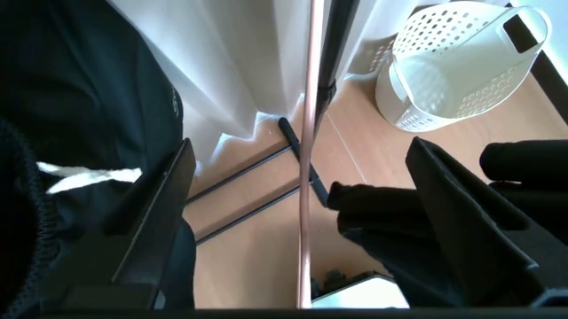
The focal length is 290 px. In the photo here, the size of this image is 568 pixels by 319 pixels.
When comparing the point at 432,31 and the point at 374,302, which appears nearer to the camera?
the point at 374,302

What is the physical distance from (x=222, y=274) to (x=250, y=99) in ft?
2.24

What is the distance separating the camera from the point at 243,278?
112.9 cm

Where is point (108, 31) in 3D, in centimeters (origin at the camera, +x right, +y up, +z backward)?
(-20.7, 15.2, -34.6)

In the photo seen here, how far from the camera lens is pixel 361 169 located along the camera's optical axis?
117.6 centimetres

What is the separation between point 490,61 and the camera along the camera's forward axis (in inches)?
39.81

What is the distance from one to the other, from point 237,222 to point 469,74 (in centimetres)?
106.2

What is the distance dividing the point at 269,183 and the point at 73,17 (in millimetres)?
929

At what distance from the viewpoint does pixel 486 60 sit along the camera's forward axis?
1022 mm

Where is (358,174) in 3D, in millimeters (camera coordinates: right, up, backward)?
(308, -62, -1173)

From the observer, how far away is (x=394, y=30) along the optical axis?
2.928 ft

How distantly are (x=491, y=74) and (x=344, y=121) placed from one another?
0.53m

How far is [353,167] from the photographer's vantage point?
1179mm

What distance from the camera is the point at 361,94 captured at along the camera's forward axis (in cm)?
122.4

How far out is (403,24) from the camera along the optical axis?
0.92 meters

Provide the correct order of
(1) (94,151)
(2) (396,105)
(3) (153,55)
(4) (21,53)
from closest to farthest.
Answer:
(4) (21,53) < (1) (94,151) < (3) (153,55) < (2) (396,105)

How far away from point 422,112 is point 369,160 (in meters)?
0.35

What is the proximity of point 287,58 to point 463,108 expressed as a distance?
72.0cm

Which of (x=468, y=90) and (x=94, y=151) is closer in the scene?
(x=94, y=151)

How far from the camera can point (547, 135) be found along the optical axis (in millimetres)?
1161

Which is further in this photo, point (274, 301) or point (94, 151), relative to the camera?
point (274, 301)

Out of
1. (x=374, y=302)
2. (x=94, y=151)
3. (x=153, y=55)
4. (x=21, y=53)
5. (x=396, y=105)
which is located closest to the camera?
(x=21, y=53)

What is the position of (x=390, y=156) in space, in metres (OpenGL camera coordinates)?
(0.439, 0.009, -1.179)
